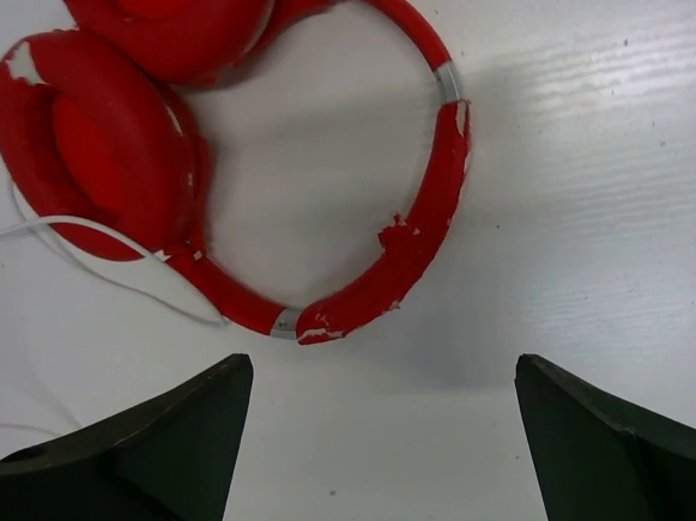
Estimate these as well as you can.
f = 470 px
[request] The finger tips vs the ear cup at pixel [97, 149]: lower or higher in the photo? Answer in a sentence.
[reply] In the photo, the finger tips appear lower than the ear cup at pixel [97, 149].
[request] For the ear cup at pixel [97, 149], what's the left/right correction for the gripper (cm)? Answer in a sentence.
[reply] For the fingers to line up with the ear cup at pixel [97, 149], the hand should shift 12.2 centimeters left.
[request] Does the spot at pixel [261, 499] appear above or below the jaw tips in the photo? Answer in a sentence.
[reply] In the photo, the spot at pixel [261, 499] is below the jaw tips.
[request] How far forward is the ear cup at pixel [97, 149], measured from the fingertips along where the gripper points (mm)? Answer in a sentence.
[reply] Measured along the approach axis, the fingertips are short of the ear cup at pixel [97, 149] by 97 millimeters.
